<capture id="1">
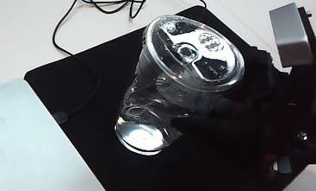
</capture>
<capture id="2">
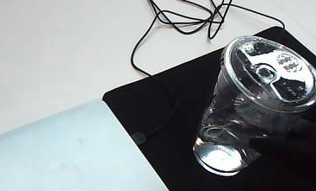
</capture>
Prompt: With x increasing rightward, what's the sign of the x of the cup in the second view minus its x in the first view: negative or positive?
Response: positive

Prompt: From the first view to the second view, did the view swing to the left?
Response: yes

